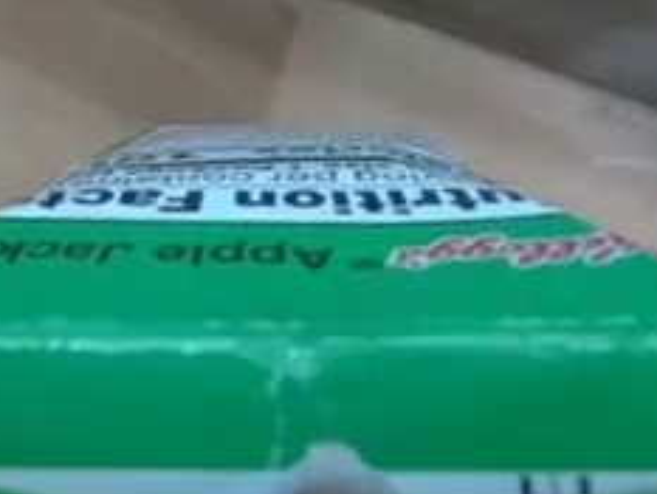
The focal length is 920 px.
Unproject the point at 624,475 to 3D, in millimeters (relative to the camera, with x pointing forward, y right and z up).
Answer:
(48, 15, -11)

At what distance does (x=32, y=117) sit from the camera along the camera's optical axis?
0.627 ft

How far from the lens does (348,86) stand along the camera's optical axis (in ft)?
0.66

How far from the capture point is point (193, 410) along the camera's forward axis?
0.154ft

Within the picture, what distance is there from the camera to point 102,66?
0.19 m

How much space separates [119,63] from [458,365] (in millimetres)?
161

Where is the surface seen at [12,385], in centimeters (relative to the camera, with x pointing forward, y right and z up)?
(4.6, -1.7, -0.7)

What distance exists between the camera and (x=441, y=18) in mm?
201

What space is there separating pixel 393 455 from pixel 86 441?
0.02 metres

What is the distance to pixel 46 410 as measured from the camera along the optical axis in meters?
0.05

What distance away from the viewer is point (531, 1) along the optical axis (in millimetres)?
202

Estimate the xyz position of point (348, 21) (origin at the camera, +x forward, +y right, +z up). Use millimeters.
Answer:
(199, 3, 48)

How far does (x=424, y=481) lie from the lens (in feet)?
0.16

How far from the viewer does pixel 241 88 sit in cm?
19.7
